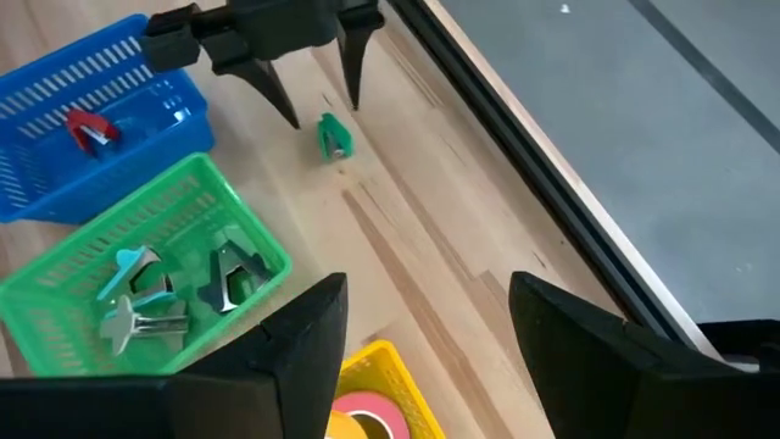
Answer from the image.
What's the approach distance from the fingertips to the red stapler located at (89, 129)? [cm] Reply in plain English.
The axial distance from the jaws to the red stapler located at (89, 129) is 23.2 centimetres.
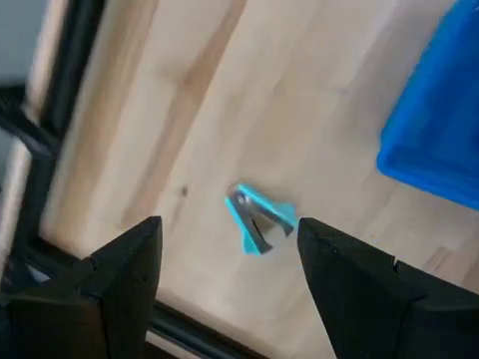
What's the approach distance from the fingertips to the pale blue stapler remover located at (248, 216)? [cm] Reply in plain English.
The axial distance from the jaws to the pale blue stapler remover located at (248, 216) is 14.3 centimetres.
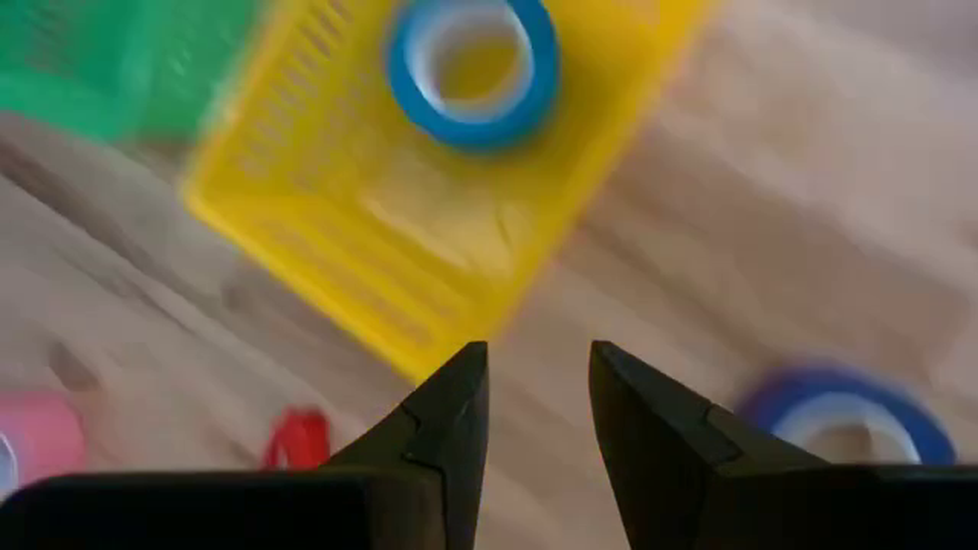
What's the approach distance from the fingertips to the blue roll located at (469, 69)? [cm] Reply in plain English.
The axial distance from the jaws to the blue roll located at (469, 69) is 10.9 centimetres.
